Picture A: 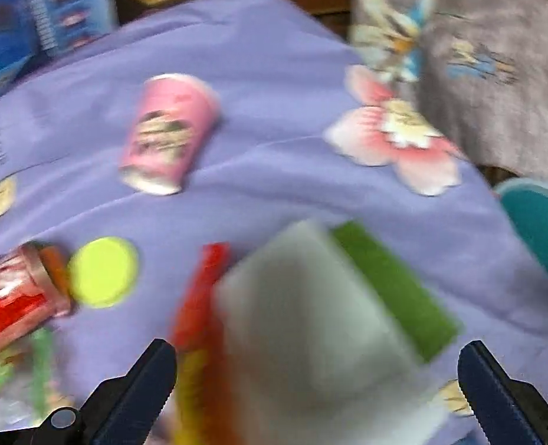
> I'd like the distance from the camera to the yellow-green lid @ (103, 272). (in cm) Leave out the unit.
25.0
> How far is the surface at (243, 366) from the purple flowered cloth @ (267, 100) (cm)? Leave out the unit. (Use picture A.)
27.1
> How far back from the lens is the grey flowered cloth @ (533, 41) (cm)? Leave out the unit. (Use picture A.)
47.0
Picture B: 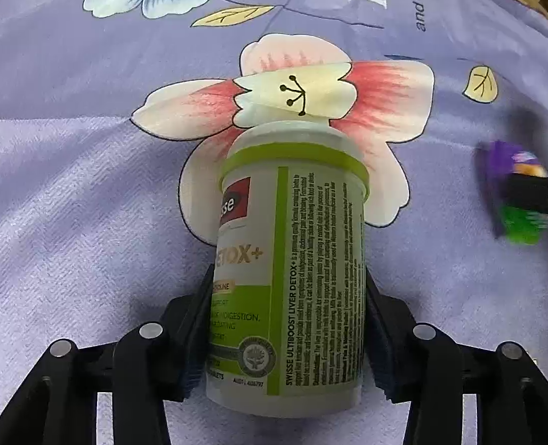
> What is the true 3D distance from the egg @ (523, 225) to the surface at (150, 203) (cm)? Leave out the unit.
19.3
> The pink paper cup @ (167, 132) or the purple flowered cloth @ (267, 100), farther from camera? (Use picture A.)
purple flowered cloth
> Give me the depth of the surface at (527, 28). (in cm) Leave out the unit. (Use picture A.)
47.1
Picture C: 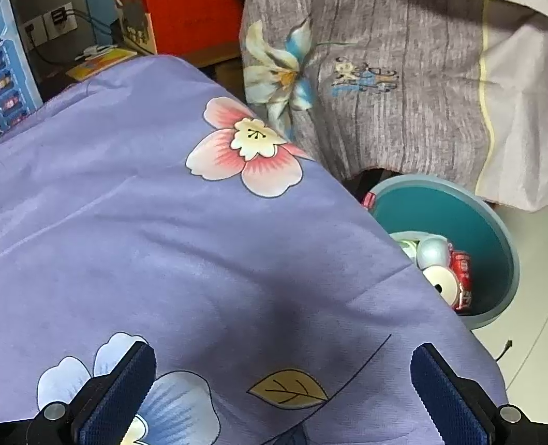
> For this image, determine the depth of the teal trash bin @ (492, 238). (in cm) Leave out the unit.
38.4
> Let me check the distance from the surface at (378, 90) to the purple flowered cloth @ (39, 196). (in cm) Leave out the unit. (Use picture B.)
17.8
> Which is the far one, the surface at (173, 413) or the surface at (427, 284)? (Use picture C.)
surface at (427, 284)
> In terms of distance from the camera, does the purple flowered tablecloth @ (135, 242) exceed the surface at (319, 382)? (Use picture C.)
yes
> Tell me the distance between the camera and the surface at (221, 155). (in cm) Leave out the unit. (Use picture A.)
32.5
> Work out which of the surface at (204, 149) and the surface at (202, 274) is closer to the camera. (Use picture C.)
surface at (202, 274)
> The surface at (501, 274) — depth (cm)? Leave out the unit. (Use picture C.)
34.7
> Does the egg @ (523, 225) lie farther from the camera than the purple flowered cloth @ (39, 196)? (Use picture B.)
yes
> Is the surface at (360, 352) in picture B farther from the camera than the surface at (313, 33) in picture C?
no
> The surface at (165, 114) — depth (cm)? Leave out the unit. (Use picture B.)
12.3
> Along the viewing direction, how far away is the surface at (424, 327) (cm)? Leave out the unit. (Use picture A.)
17.6
